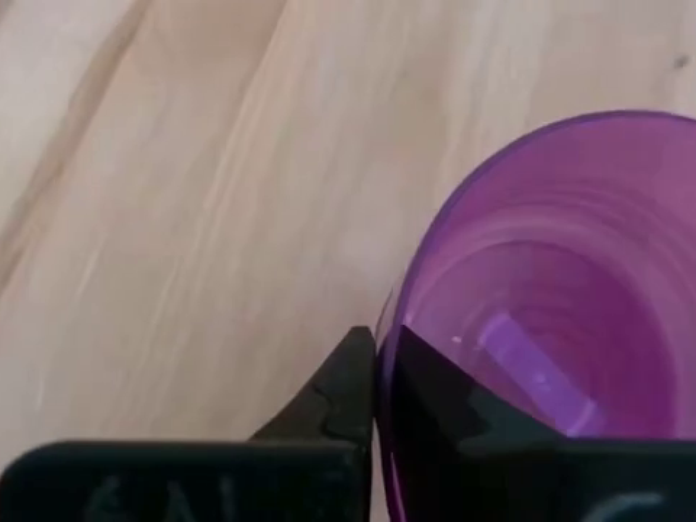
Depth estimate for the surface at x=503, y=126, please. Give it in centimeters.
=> Close to 16.1 centimeters.
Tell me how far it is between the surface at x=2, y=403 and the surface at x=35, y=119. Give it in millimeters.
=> It's about 91 millimeters.
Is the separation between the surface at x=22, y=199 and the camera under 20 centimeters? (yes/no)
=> yes
